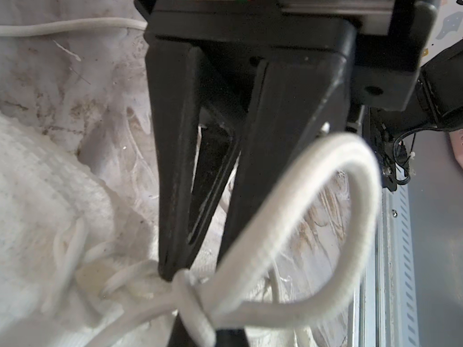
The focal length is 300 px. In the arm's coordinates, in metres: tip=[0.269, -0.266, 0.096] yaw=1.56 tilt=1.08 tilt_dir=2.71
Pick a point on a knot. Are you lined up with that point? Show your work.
Knot: at (192, 304)
Where the gripper would land if it went straight down: (207, 305)
Offset right in the picture ~ -0.016 m
Offset up in the picture ~ 0.001 m
Picture right, in the arm's axes = (cos(yaw), sin(yaw)) = (cos(1.56), sin(1.56)) = (0.011, 1.000)
Picture up, in the arm's axes = (-sin(yaw), cos(yaw)) = (-1.000, 0.011)
Move = offset right * picture right + offset up * picture up = -0.016 * (0.011, 1.000) + 0.001 * (-1.000, 0.011) = (-0.001, -0.016) m
Target = tip + move = (0.269, -0.266) + (-0.001, -0.016) = (0.268, -0.282) m
Distance to move = sqrt((-0.001)**2 + (-0.016)**2) = 0.016 m
Lined up (within 0.02 m)? 0.016 < 0.02, so yes
